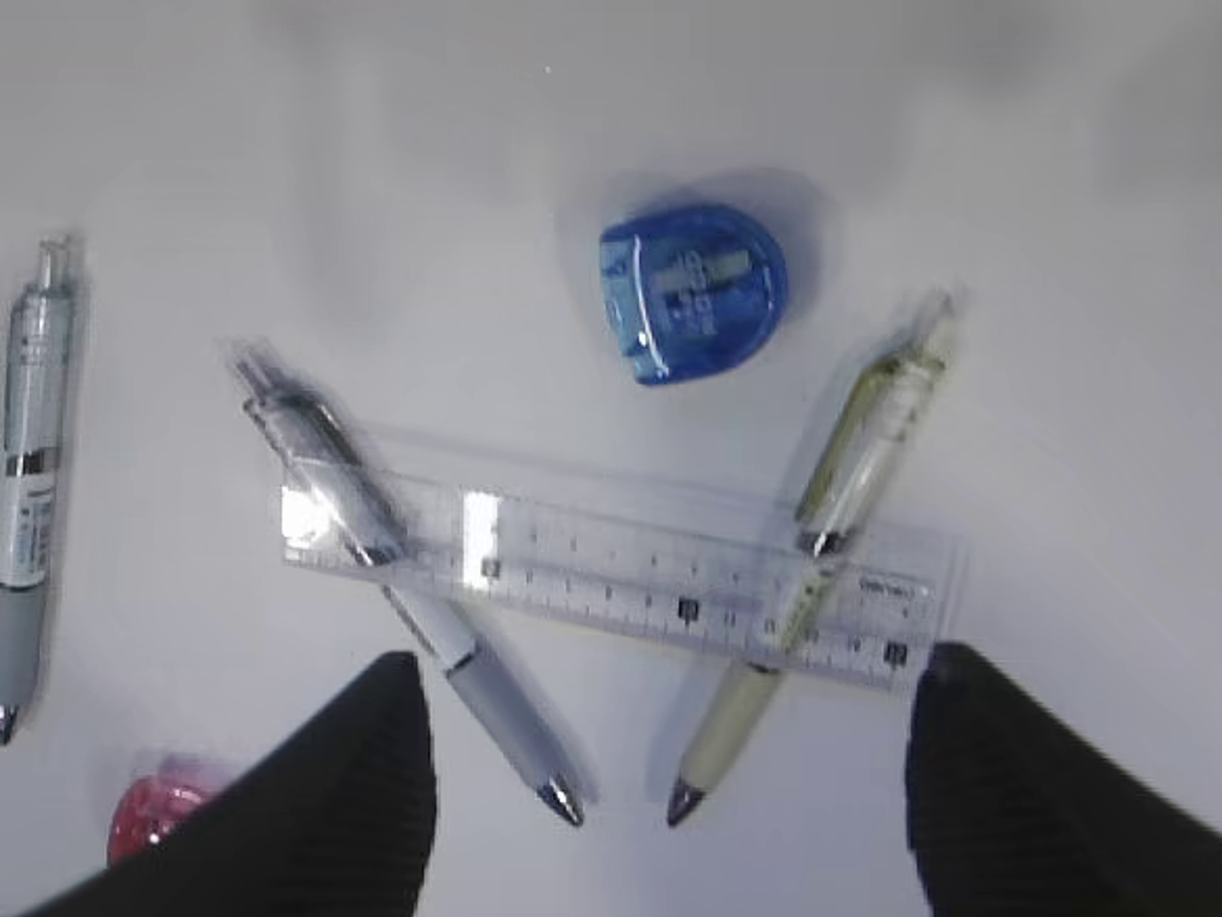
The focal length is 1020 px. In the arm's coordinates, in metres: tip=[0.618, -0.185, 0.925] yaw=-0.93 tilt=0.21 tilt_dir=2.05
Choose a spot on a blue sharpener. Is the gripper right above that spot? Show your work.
Blue sharpener: pixel (694, 276)
Where the gripper would land: (765, 359)
Offset right in the picture ≈ -0.015 m
Offset up in the picture ≈ 0.022 m
Picture right, in the arm's axes = (cos(yaw), sin(yaw)) = (cos(-0.93), sin(-0.93)) = (0.598, -0.802)
Picture up, in the arm's axes = (-sin(yaw), cos(yaw)) = (0.802, 0.598)
Move = offset right × picture right + offset up × picture up = -0.015 × (0.598, -0.802) + 0.022 × (0.802, 0.598) = (0.009, 0.025) m
New position = tip + move = (0.618, -0.185) + (0.009, 0.025) = (0.627, -0.160) m
Length of the move = √(0.009² + 0.025²) = 0.027 m
Lined up (within 0.02 m)? 0.027 ≥ 0.02, so no
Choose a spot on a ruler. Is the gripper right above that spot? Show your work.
Ruler: pixel (675, 585)
Where the gripper would land: (765, 359)
Offset right in the picture ≈ -0.019 m
Offset up in the picture ≈ -0.056 m
Picture right, in the arm's axes = (cos(yaw), sin(yaw)) = (cos(-0.93), sin(-0.93)) = (0.598, -0.802)
Picture up, in the arm's axes = (-sin(yaw), cos(yaw)) = (0.802, 0.598)
Move = offset right × picture right + offset up × picture up = -0.019 × (0.598, -0.802) + (-0.056) × (0.802, 0.598) = (-0.056, -0.018) m
New position = tip + move = (0.618, -0.185) + (-0.056, -0.018) = (0.562, -0.203) m
Length of the move = √((-0.056)² + (-0.018)²) = 0.059 m
Lined up (within 0.02 m)? 0.059 ≥ 0.02, so no
